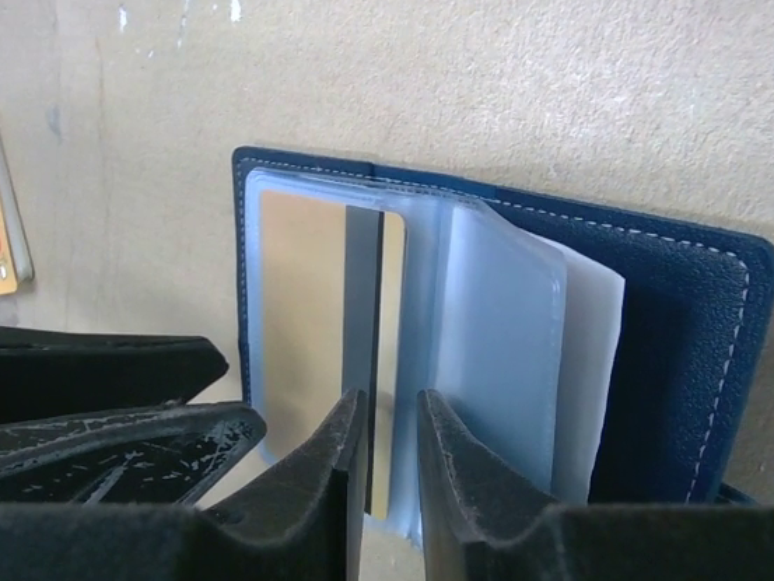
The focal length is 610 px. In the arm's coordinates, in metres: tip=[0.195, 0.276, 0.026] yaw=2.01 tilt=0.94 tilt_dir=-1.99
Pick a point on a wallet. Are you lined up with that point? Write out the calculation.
Wallet: at (693, 286)
Spot straight below the gripper: (402, 396)
Error right in the image ≈ 0.064 m
Error up in the image ≈ 0.034 m
Image right, in the arm's axes = (cos(yaw), sin(yaw)) = (cos(2.01), sin(2.01)) = (-0.425, 0.905)
Image up, in the arm's axes = (-sin(yaw), cos(yaw)) = (-0.905, -0.425)
Move = error right * image right + error up * image up = 0.064 * (-0.425, 0.905) + 0.034 * (-0.905, -0.425) = (-0.058, 0.043) m
Target = tip + move = (0.195, 0.276) + (-0.058, 0.043) = (0.137, 0.319) m
Length of the move = sqrt((-0.058)^2 + 0.043^2) = 0.072 m
Lined up (within 0.02 m)? 0.072 >= 0.02, so no
